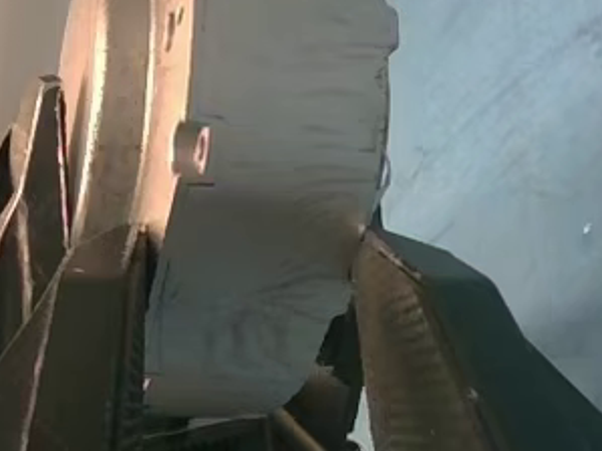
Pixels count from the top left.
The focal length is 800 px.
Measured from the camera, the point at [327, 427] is 16cm away.
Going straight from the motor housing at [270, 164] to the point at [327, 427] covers 9cm.
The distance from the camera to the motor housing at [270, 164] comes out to 9cm.
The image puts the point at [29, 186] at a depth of 11cm.
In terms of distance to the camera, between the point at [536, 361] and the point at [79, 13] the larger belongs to the point at [79, 13].
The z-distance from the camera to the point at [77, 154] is 11cm.
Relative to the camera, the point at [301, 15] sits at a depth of 9cm.
